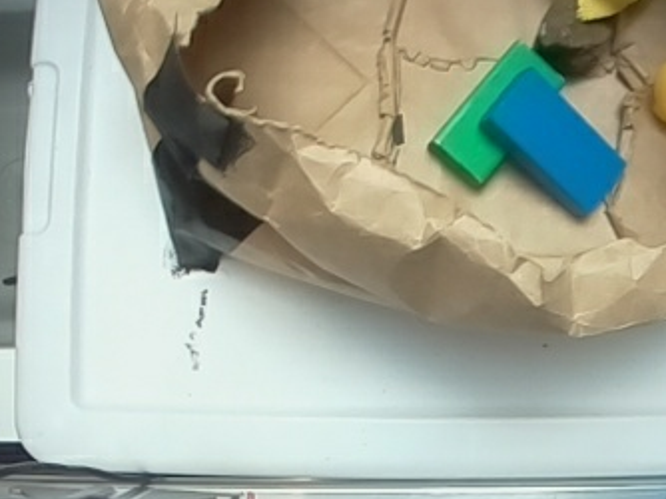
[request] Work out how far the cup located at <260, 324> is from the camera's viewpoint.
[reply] can't see any cup
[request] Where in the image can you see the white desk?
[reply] <435, 384>
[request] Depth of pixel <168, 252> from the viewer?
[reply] 30.5 centimetres
